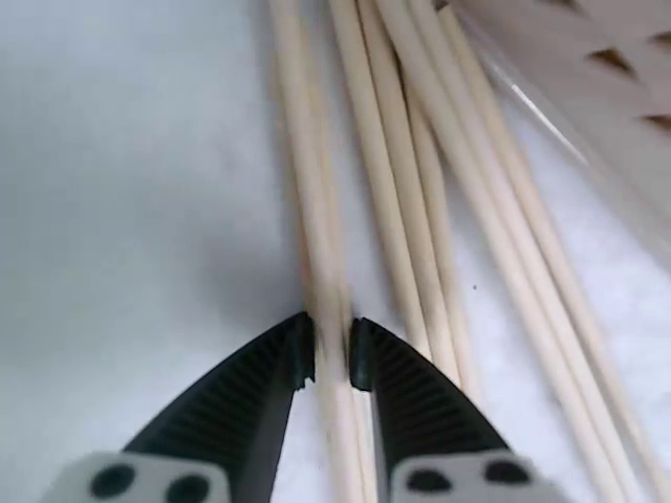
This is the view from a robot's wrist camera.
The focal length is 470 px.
The 3D distance between pixel column 78, row 88 and pixel column 228, row 397 comes to 9cm.
Taking depth into account, pixel column 285, row 190 and pixel column 509, row 261 are 7cm apart.
Measured from the camera, pixel column 509, row 261 is 14cm away.
